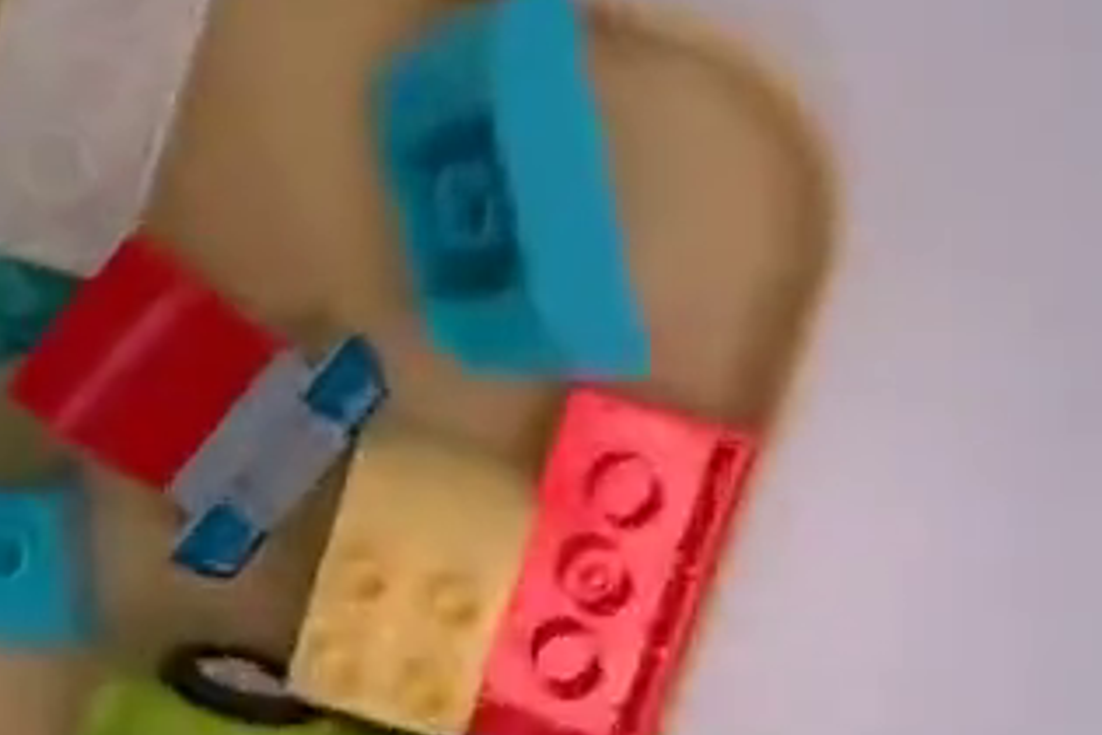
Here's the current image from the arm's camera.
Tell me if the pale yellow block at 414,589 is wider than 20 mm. yes
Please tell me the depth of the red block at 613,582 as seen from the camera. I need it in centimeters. 24.3 cm.
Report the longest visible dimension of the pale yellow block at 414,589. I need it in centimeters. Probably 4.9 cm.
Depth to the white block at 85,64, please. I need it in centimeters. Estimated at 22.9 cm.
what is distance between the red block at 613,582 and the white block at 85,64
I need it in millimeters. I get 127 mm.
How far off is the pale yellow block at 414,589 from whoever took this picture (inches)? About 9.3 in.
